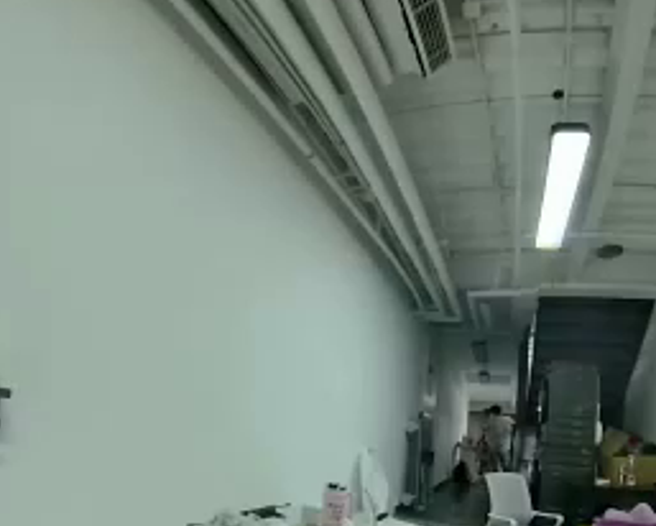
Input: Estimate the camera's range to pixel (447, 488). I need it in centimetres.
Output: 350.4cm
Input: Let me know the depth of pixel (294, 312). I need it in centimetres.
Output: 186.5cm
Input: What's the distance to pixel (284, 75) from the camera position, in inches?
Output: 66.6in
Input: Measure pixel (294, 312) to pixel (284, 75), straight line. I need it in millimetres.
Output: 1051mm
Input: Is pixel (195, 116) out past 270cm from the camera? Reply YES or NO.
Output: NO
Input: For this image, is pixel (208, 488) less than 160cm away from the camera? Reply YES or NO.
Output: YES
